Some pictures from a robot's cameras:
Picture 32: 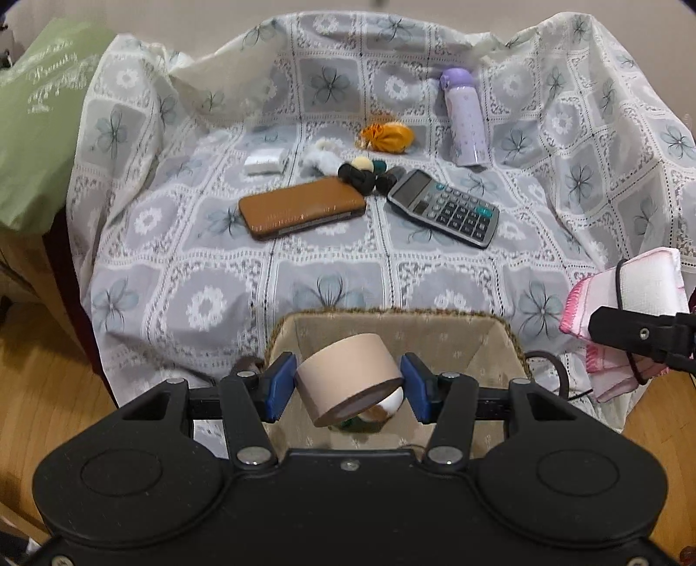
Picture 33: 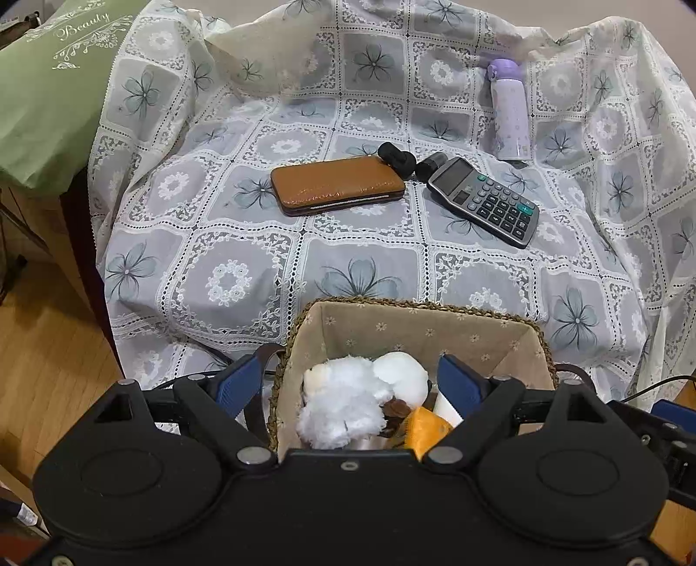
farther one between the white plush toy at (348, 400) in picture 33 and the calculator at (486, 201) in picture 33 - the calculator
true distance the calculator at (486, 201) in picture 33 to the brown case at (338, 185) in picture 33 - 186 millimeters
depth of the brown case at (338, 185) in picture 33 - 351 millimeters
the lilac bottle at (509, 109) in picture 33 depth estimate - 442 millimeters
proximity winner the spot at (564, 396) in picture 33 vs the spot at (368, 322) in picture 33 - the spot at (564, 396) in picture 33
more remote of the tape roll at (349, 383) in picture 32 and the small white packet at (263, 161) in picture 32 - the small white packet
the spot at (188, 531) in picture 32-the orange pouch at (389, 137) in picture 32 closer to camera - the spot at (188, 531) in picture 32
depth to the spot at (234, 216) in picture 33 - 322 millimeters
